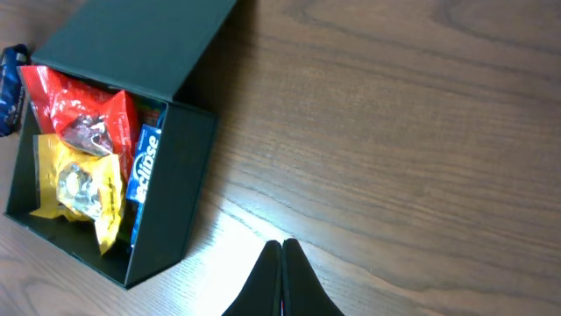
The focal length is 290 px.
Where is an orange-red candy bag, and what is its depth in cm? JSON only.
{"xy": [90, 115], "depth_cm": 30.5}
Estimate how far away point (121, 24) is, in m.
0.30
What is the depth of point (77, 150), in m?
0.32
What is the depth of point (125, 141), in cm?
28.8
